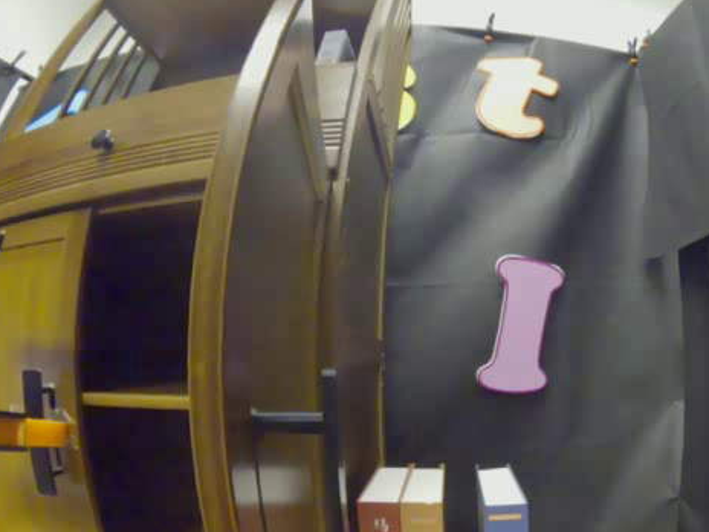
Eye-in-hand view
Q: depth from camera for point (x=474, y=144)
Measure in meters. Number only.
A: 1.141
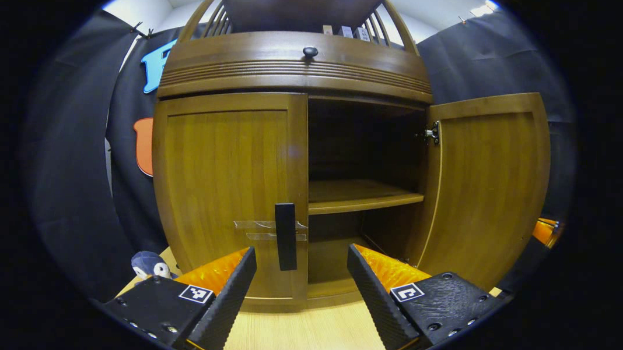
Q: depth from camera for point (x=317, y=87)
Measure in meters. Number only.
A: 0.268
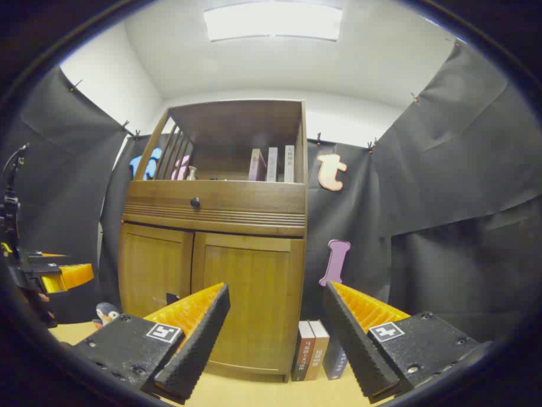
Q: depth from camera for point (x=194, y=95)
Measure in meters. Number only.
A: 1.881
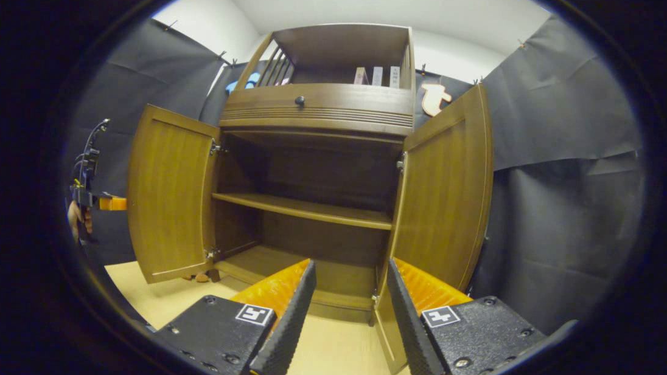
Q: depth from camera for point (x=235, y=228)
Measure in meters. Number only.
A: 0.649
